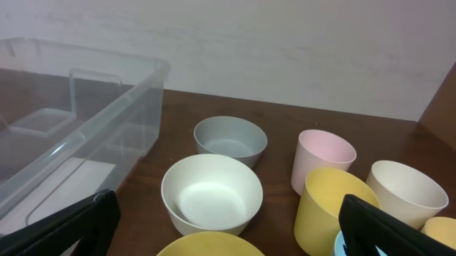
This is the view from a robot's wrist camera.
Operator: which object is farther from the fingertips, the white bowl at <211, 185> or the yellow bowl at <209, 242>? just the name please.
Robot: the white bowl
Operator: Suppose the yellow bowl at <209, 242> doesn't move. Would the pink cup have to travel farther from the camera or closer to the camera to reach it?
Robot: closer
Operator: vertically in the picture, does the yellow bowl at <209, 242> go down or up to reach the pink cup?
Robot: up
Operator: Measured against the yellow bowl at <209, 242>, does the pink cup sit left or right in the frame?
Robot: right
